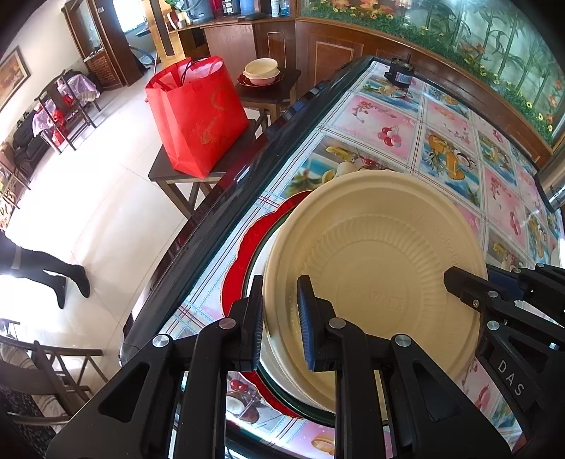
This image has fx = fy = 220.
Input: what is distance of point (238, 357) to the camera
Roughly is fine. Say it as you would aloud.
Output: seven centimetres
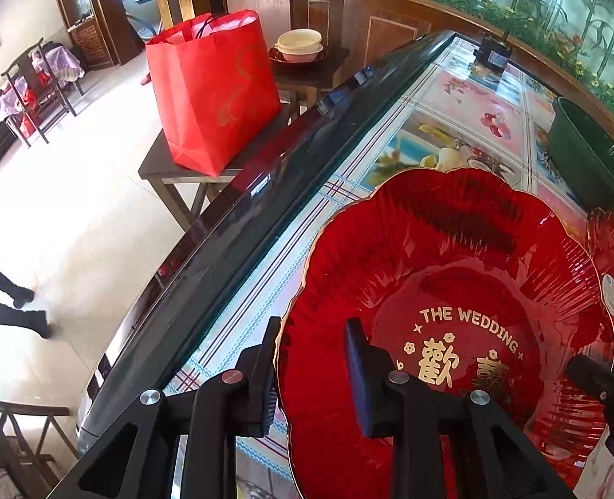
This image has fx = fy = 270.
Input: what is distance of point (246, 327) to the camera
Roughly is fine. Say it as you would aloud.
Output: thirteen centimetres
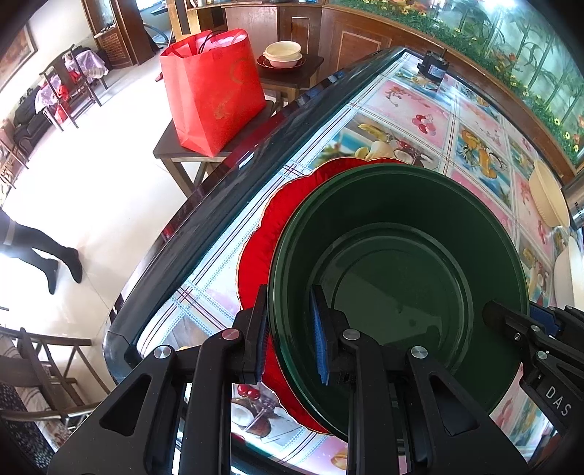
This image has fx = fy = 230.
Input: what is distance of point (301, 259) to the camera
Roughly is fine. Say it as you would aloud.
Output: twelve centimetres
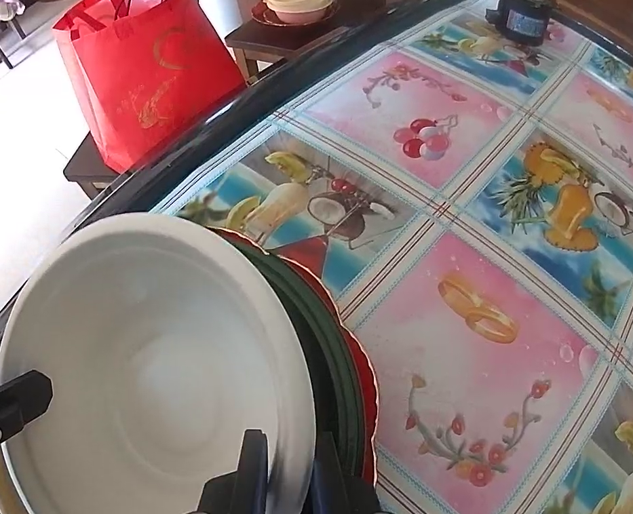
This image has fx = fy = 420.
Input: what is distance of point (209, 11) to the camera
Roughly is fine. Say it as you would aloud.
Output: one hundred fifty-four centimetres
